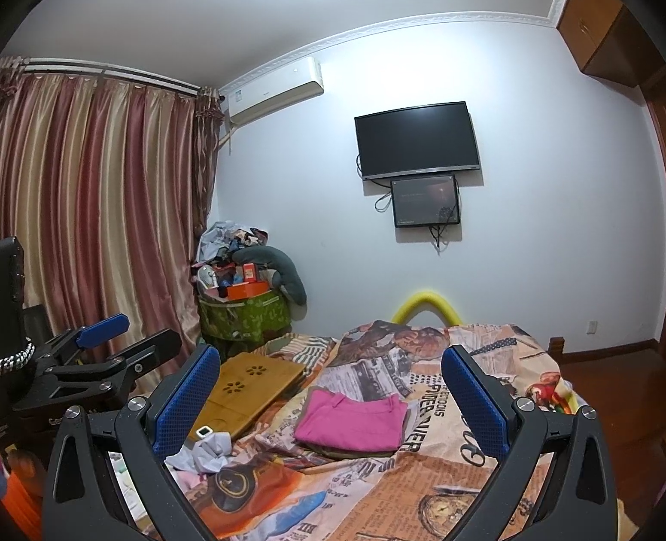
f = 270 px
**Question:** Given 3 meters, is the green patterned storage box at (244, 318) nearer the camera than that? Yes or no?
**Answer:** yes

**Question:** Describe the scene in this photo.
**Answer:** A bedroom is seen from behind a robot gripper with blue pads on its fingers. A bed with a newspaper-style print cover has folded cloth and other items on it, with a cluttered pile beyond it. Striped curtains hang on the left, and a dark screen is mounted on the pale wall.

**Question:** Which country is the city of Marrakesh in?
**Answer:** Morocco

**Question:** How far back from the lens is the grey curved pillow at (285, 273)?
**Answer:** roughly 1.84 meters

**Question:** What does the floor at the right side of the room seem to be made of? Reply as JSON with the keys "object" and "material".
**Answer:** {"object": "floor", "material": "wood"}

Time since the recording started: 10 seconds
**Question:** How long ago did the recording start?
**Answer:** 10 seconds ago

**Question:** Tell me how far into the scene the spot at (247, 389) sits, measured from the camera.
**Answer:** roughly 0.82 meters

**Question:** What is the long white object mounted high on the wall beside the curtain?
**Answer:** It is a wall-mounted air conditioner.

